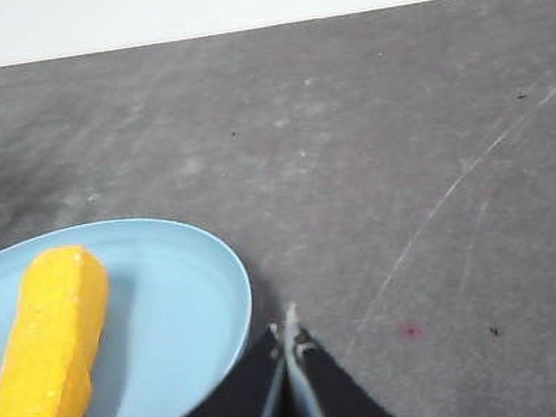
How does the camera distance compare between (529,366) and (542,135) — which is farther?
(542,135)

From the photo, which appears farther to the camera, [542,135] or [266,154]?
[266,154]

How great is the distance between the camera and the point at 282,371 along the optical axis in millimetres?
109

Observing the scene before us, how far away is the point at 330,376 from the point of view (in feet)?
0.339

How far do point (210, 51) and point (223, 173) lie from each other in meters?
0.294

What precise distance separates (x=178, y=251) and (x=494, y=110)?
25.3 centimetres

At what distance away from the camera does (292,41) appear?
0.687m

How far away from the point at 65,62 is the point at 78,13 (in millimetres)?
60

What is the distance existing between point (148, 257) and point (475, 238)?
0.606 feet

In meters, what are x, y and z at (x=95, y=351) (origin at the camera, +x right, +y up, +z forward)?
(-0.086, -0.067, 0.299)

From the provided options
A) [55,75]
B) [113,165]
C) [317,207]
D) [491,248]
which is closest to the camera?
[491,248]

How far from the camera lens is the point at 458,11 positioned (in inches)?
25.95

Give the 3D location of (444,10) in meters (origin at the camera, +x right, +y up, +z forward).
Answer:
(0.175, 0.209, 0.672)

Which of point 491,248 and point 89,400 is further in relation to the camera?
point 491,248

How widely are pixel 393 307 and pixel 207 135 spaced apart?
26.6 centimetres

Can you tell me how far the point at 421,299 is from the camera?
0.310 m

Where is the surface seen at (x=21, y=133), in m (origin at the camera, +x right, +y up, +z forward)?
(-0.242, 0.071, 0.608)

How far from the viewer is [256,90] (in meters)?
0.586

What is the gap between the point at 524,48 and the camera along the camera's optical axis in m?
0.545

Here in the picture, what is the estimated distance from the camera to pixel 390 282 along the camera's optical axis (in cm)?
32.5

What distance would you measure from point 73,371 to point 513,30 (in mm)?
494

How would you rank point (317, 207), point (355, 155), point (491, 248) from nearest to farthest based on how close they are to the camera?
point (491, 248) < point (317, 207) < point (355, 155)

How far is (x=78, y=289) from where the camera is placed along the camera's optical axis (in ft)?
1.011
